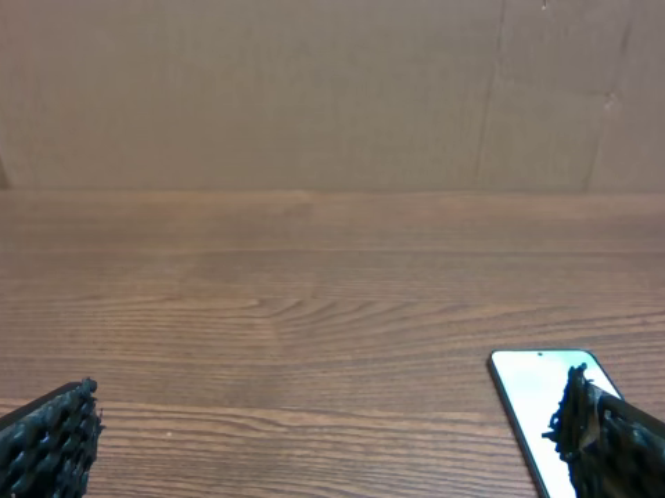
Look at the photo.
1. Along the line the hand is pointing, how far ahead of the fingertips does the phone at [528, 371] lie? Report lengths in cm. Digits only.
17.6
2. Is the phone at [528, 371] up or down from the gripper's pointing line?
down
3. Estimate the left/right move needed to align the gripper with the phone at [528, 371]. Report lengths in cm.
right 15.1
